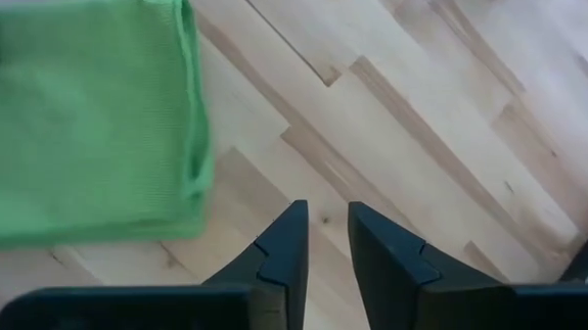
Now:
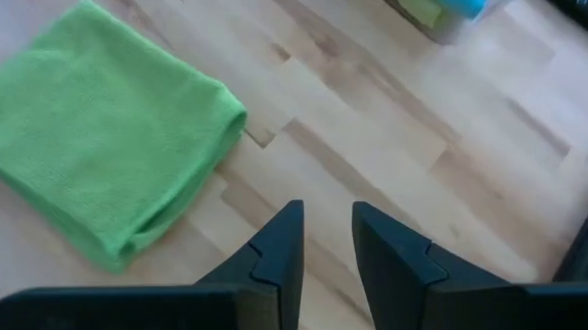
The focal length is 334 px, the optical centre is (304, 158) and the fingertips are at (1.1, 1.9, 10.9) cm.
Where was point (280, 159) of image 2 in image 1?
[344, 100]
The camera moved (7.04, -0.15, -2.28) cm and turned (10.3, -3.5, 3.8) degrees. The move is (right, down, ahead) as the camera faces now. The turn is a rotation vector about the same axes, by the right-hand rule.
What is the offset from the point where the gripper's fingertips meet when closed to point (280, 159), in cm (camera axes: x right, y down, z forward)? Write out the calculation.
Match in image 1: (344, 100)
Lens distortion: small
Without the rotation = (344, 100) rotated by (-10.3, 3.5, -3.8) degrees = (362, 157)
Disparity in x = 362 - 280 = 82 px
Pixels from centre = 362 - 304 = 58 px
Depth = (focal length × move right - pixels from centre × move ahead) / disparity = (334 × 7.04 - 58 × (-2.28)) / 82 = (2351.36 - (-132.24)) / 82 = 2483.6 / 82 = 30.3 cm
Right of the camera = (x - centre x) × depth / focal length = (280 - 304) × 30.3 / 334 = -2.2 cm
Down from the camera = (y - centre y) × depth / focal length = (159 - 158) × 30.3 / 334 = 0.1 cm
Offset = (right, down, depth) - fingertips = (-2.2, 0.1, 30.3) - (1.1, 1.9, 10.9) = (-3.3, -1.8, 19.4) cm
Between the fingers? no
